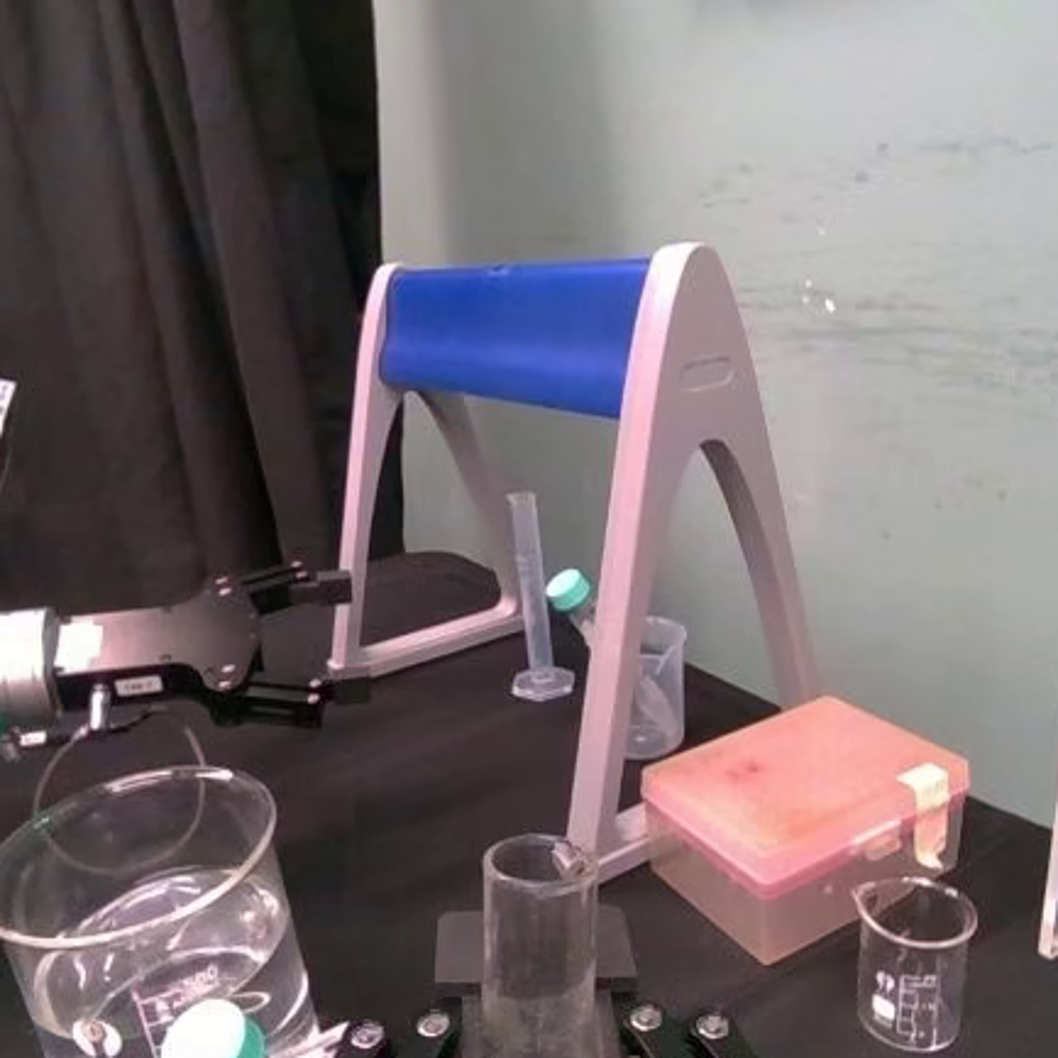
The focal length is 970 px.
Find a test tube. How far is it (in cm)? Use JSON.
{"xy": [538, 990], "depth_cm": 14.5}
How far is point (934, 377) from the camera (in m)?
0.725
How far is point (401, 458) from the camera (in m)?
1.409
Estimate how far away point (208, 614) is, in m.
0.483
